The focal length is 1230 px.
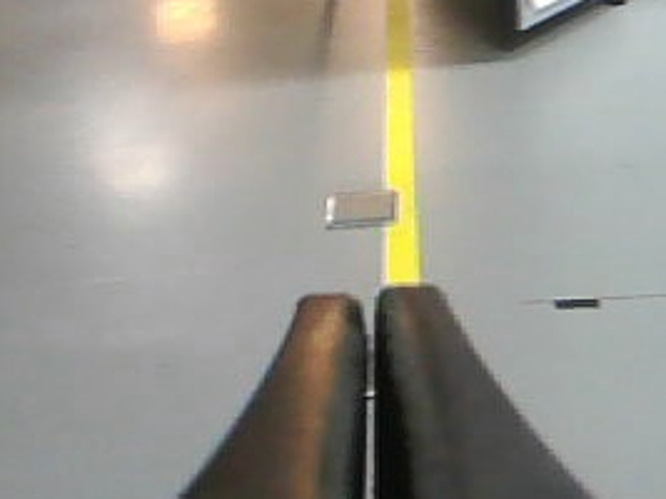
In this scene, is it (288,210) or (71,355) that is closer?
(71,355)

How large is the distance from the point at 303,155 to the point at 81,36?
38.10 inches

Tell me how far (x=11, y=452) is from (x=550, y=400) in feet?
2.217

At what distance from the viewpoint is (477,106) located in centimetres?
233.3

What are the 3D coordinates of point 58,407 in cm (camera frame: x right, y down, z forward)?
(-35.9, 20.3, 168.4)

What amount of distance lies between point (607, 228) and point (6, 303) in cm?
92.4

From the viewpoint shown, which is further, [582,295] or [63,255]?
[63,255]

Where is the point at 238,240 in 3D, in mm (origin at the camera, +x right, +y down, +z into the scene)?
(-153, -15, 2006)

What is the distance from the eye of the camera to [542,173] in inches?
81.69

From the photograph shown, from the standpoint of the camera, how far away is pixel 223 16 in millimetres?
2943

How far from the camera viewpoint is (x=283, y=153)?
2252 mm

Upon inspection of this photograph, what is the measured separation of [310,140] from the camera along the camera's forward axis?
7.522 ft

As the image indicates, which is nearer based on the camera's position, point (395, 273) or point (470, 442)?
point (470, 442)

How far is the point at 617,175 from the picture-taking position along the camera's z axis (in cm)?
203.6

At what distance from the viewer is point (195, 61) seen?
271.3cm

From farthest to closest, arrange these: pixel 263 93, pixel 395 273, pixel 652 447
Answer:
pixel 263 93 → pixel 395 273 → pixel 652 447

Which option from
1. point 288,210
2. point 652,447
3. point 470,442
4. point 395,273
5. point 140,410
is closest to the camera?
point 470,442

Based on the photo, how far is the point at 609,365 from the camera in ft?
5.301

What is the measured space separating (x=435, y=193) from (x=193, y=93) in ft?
2.345

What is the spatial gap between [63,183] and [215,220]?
14.12 inches

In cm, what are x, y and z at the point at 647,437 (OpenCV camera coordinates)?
(37.0, 21.8, 149.7)

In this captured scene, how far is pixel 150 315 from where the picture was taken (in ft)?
6.052

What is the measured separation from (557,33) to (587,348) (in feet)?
3.648
